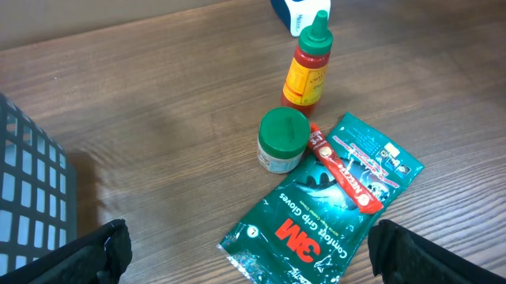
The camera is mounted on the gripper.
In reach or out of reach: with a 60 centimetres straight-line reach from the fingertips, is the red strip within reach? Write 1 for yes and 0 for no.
1
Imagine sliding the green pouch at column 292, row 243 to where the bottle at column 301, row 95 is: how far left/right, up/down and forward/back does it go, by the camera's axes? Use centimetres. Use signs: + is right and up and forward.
[1.9, 19.7, 4.2]
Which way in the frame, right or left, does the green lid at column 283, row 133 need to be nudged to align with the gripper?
left
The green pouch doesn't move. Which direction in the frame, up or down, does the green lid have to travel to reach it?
down
